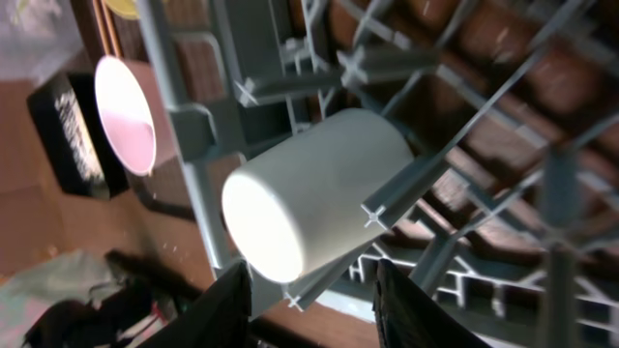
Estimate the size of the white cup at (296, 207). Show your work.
True size ≈ 10.0 cm
Endpoints: (234, 240), (409, 148)
Apparent size = √((409 - 234)² + (240 - 148)²) = 198 px
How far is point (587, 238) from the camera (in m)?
0.15
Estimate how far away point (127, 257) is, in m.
0.62
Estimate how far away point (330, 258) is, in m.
0.14
